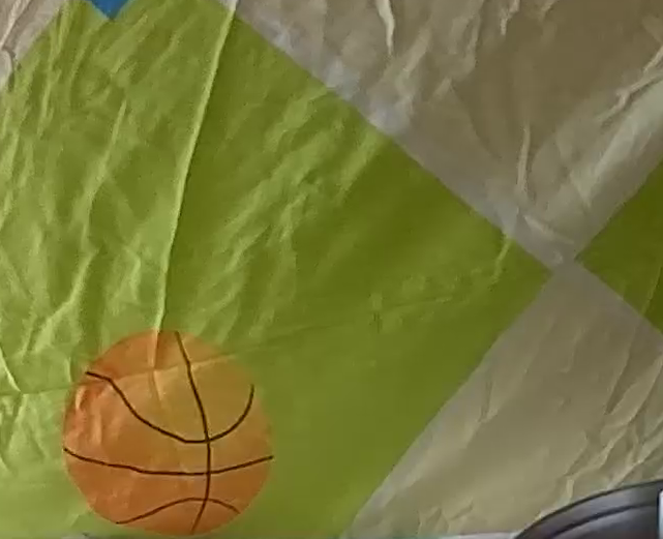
- In this picture, how far from the camera is the point at (443, 209)?
- 13.6 inches
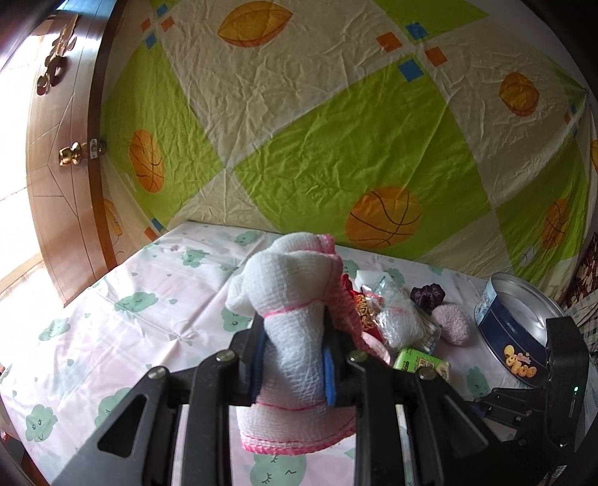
- In this picture, how far from the camera is the point at (373, 267)?
- 16.7 inches
